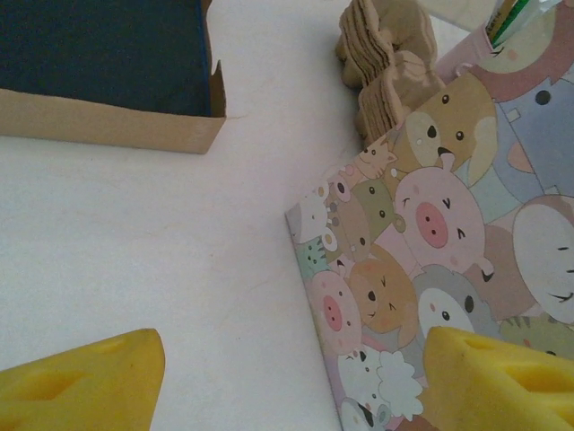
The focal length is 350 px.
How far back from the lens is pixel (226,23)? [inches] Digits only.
15.2
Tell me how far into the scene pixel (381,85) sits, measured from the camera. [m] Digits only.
0.359
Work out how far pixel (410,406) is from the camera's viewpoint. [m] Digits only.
0.230
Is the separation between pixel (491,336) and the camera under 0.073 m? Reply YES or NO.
NO
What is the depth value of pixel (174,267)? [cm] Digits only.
27.7
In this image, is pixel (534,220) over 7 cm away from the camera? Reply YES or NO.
YES
